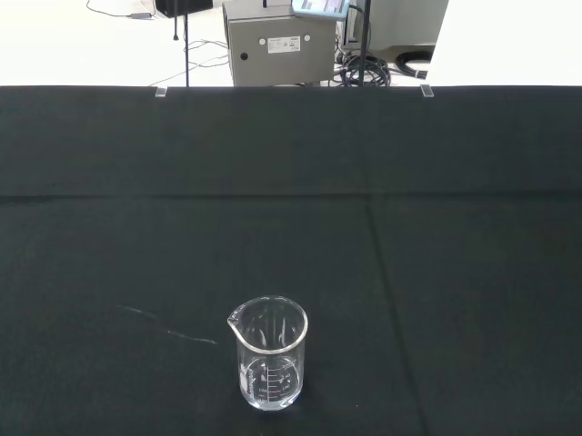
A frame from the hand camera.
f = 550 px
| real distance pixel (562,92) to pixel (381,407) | 79.2 cm |
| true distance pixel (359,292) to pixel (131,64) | 230.2 cm |
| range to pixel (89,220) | 75.1 cm |
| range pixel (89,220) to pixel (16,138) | 25.9 cm |
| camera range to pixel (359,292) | 66.5 cm |
